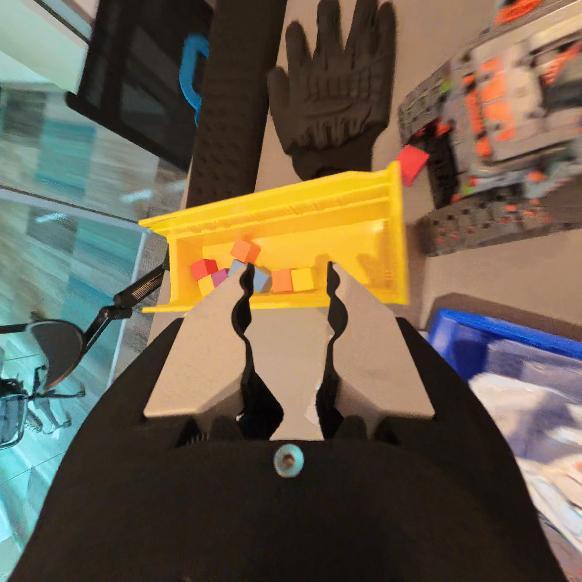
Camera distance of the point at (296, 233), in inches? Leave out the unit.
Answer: 12.4
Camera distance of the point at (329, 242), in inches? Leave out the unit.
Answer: 11.8
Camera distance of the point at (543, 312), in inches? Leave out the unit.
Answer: 8.9
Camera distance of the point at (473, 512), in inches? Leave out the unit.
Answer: 1.7
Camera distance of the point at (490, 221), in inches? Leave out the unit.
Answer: 7.4
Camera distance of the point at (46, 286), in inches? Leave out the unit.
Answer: 98.3
